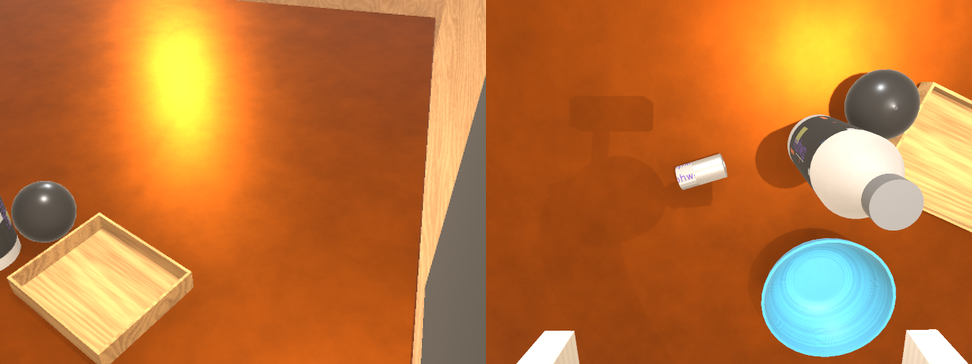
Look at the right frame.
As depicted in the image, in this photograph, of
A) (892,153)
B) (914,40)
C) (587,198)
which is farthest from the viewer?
(587,198)

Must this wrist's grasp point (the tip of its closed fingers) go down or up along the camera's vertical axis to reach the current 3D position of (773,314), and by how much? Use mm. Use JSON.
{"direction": "down", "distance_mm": 102}

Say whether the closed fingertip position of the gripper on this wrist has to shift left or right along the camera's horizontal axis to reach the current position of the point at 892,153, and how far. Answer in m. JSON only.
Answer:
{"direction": "right", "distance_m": 0.104}

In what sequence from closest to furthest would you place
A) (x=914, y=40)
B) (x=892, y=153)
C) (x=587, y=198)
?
(x=892, y=153)
(x=914, y=40)
(x=587, y=198)

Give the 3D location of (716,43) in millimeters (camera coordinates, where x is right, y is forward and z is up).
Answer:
(-13, 366, 140)

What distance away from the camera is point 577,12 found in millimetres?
359

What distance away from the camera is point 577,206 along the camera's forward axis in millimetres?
415

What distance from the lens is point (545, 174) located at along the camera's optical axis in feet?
1.33

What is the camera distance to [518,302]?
0.45 m

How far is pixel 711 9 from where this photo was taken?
357 millimetres

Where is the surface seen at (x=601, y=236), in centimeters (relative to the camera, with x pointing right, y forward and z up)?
(-14.8, 42.4, -6.4)

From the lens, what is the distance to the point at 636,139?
393 millimetres

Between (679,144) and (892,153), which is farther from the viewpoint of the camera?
(679,144)

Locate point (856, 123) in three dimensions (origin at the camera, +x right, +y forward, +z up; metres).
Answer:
(0.119, 0.339, 0.054)

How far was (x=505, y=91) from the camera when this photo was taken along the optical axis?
0.38 metres

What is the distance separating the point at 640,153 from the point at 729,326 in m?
0.24

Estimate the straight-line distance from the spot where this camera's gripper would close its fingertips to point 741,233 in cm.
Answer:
32.2

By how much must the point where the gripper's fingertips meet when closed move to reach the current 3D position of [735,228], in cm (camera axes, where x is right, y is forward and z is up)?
(0.4, 32.1, -0.5)

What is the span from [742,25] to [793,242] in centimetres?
24.2

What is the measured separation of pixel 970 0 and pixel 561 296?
54.9 centimetres

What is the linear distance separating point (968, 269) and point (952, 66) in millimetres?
236

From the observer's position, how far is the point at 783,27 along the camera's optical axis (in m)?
0.36

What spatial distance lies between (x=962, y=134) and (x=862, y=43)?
0.15 metres

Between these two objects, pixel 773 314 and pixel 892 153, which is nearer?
pixel 892 153

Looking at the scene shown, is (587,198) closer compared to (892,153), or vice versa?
(892,153)

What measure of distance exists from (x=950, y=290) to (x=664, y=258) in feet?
1.13

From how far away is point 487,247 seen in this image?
0.43 metres
